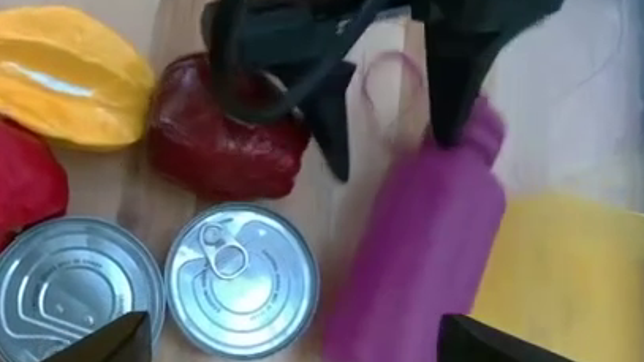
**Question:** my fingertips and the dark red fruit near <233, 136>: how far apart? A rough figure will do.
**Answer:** ~7 inches.

